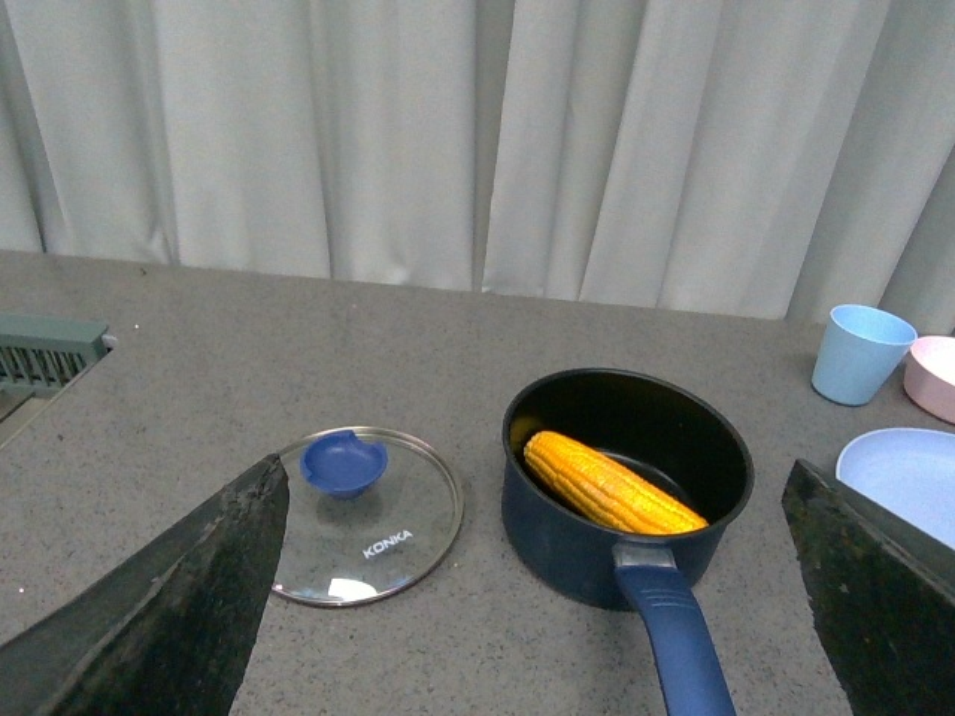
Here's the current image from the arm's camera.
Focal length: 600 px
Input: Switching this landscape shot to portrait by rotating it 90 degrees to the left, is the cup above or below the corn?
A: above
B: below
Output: A
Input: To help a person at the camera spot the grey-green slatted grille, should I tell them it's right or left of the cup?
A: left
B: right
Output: A
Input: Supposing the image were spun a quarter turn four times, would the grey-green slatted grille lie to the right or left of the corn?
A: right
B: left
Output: B
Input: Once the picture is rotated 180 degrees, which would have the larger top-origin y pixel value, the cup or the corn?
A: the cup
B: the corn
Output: A
